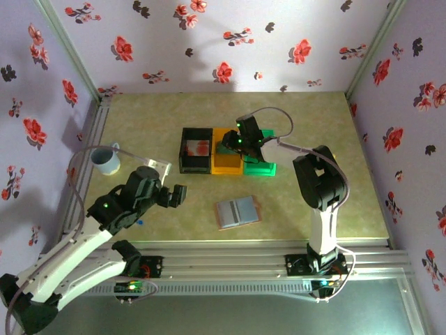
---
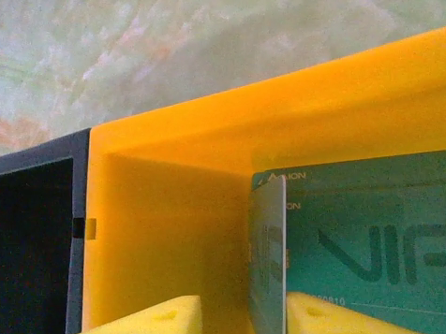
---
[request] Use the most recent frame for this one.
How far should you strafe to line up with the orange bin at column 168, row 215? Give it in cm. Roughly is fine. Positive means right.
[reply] -3
